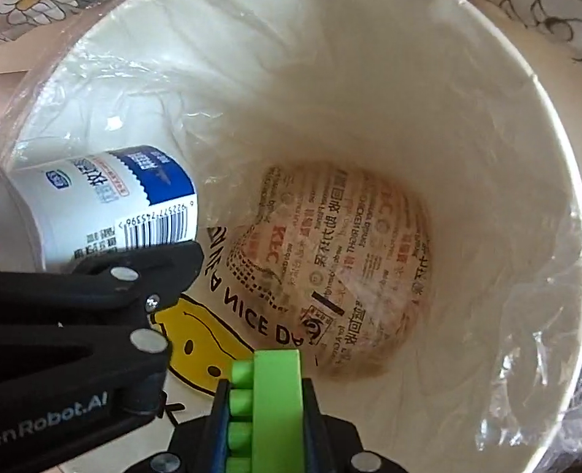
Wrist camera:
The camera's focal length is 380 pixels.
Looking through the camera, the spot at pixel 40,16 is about 15.5 cm away.
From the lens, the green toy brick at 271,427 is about 9.2 cm away.
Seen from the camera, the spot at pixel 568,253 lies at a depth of 8.4 cm.
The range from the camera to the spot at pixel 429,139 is 20.3 cm.
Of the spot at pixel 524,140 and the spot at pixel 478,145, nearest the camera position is the spot at pixel 524,140.
